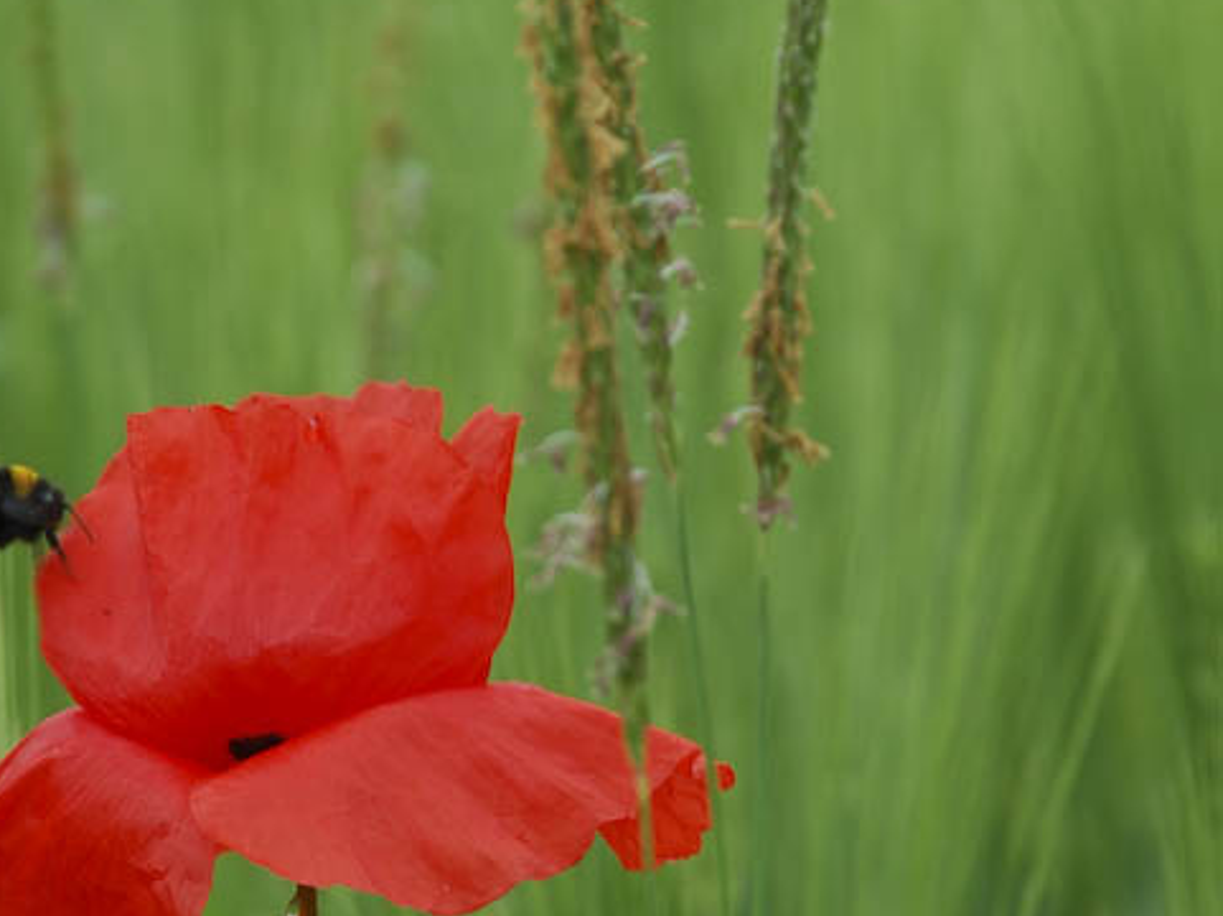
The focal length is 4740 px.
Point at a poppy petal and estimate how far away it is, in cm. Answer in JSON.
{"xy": [283, 568], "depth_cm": 45.4}
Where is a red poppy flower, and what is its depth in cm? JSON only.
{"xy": [291, 698], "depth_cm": 45.5}
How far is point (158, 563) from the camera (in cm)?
46.0
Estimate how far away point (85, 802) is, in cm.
44.7
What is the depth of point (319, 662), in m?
0.451
